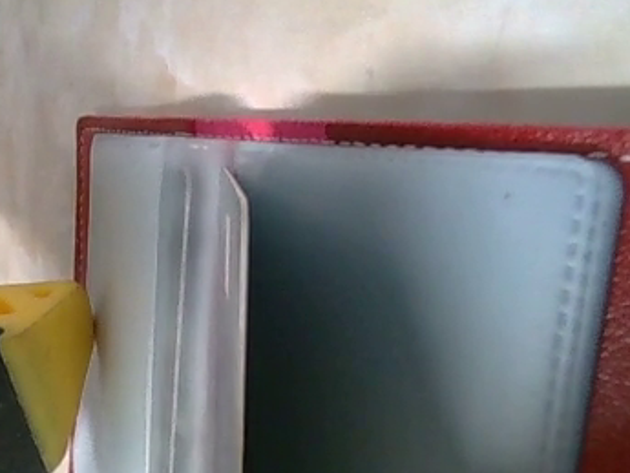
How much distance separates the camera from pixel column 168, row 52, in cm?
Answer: 14.8 centimetres
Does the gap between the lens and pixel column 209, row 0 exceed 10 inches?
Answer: No
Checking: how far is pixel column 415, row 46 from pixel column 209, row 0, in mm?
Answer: 55 millimetres
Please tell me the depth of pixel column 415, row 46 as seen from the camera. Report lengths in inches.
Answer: 3.8 inches
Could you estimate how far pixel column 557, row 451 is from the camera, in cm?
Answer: 7.2 centimetres
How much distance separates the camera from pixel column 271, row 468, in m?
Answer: 0.106 metres
